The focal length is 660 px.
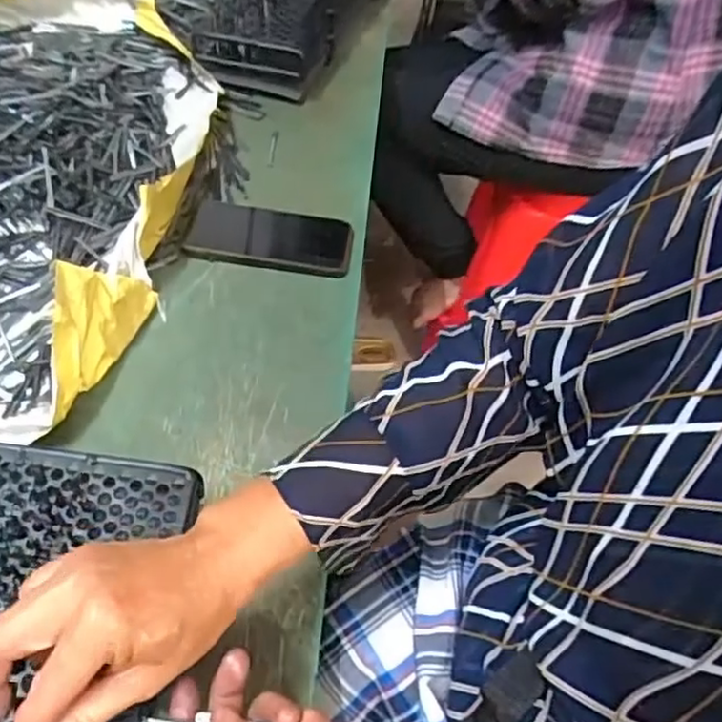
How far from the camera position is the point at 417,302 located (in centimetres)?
131.2

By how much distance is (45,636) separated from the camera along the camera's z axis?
279mm

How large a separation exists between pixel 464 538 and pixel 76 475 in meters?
0.273

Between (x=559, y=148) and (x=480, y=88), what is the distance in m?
0.136

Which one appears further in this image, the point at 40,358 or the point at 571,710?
the point at 40,358

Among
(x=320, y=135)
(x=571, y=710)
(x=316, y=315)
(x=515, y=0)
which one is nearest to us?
(x=571, y=710)

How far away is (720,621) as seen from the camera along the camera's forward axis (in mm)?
269

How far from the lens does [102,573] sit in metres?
0.289

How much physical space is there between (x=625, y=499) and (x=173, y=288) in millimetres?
442

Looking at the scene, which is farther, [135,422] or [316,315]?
[316,315]

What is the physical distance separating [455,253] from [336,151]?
61.1cm

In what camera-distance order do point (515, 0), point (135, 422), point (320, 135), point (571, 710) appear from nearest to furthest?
1. point (571, 710)
2. point (135, 422)
3. point (320, 135)
4. point (515, 0)

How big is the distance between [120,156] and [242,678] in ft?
1.887

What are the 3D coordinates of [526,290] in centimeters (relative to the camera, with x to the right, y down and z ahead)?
(8.3, -3.7, 37.4)

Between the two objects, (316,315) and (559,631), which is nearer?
(559,631)

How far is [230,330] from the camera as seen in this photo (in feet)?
1.955

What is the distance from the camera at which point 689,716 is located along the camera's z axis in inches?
10.02

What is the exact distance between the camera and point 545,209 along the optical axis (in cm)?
106.6

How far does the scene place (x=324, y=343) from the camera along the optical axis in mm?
592

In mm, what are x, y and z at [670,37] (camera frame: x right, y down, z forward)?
(332, -360, 826)

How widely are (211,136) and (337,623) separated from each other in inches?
22.21

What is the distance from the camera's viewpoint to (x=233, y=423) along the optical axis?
0.525 m

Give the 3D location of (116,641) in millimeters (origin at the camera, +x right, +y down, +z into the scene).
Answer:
(-110, 126, 278)
